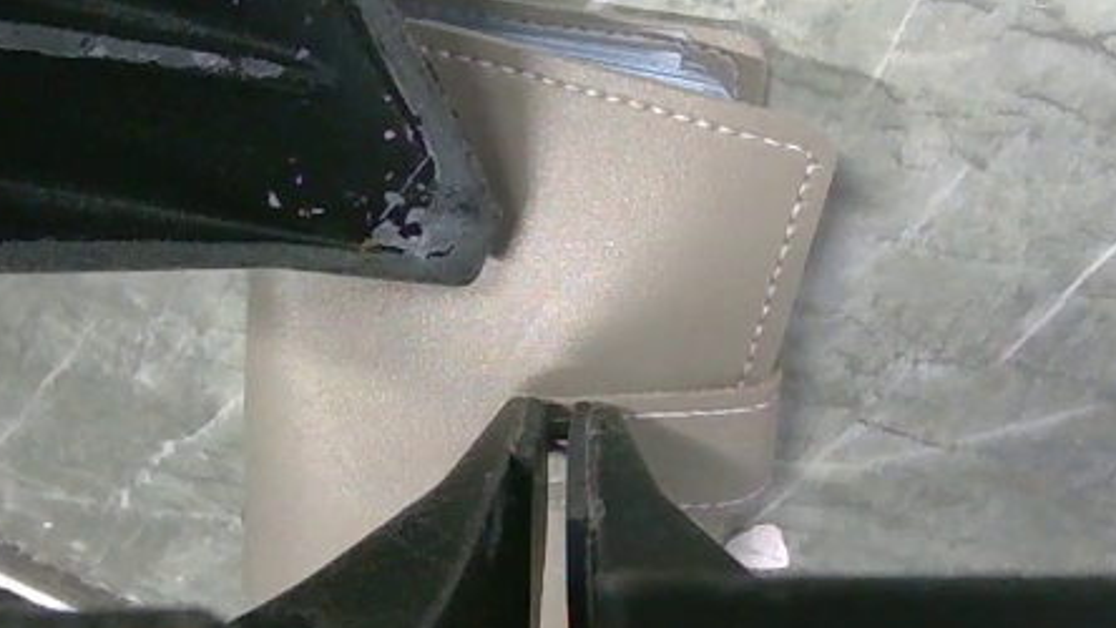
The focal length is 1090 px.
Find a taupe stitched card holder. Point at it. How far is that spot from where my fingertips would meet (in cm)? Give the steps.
Where the fingertips would meet: at (560, 431), depth ≈ 14.9 cm
Taupe stitched card holder: at (659, 179), depth ≈ 14.6 cm
Forward = object depth − fingertip depth = 14.6 − 14.9 = -0.3 cm
Right of the fingertips ≈ 1.3 cm
Down from the fingertips ≈ -3.4 cm
Straight-line distance = √(forward² + right² + down²) = √((-0.3)² + 1.3² + (-3.4)²) = 3.7 cm
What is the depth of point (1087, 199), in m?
0.147
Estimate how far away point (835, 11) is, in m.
0.146
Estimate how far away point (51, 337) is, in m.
0.196
